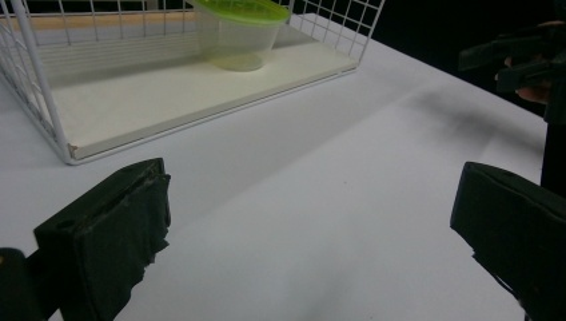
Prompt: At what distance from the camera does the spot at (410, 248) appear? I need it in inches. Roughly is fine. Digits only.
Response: 8

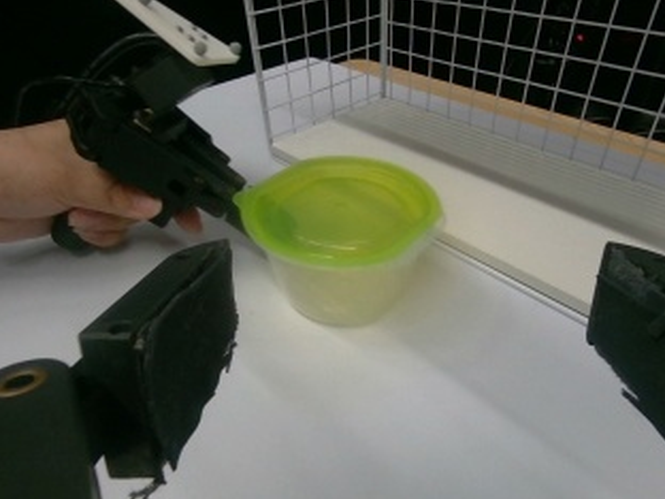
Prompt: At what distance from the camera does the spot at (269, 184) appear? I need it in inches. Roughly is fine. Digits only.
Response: 11

